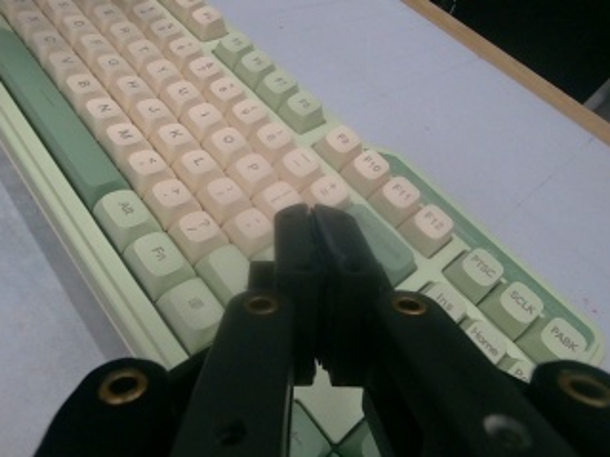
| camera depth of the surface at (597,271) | 25.7 cm |
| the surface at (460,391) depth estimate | 5.5 cm |
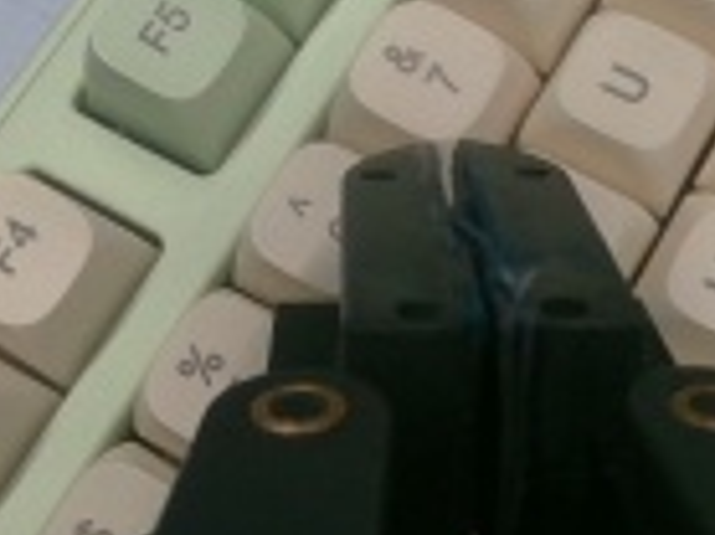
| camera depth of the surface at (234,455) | 7.3 cm |
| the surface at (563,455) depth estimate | 8.2 cm |
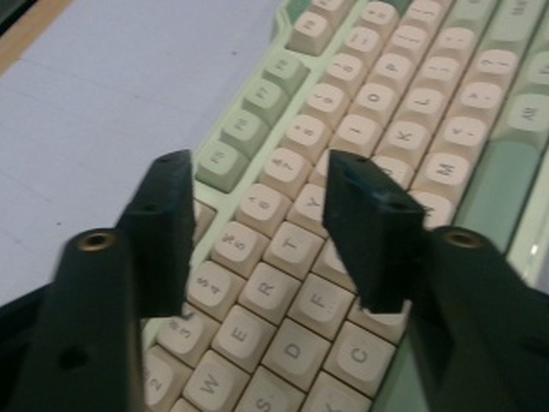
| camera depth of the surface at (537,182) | 14.5 cm |
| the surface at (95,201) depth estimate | 21.2 cm |
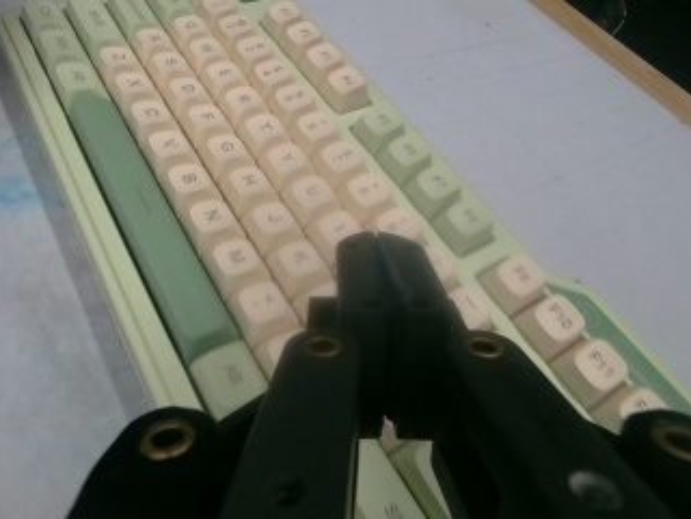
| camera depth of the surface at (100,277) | 15.3 cm |
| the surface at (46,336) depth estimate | 15.3 cm |
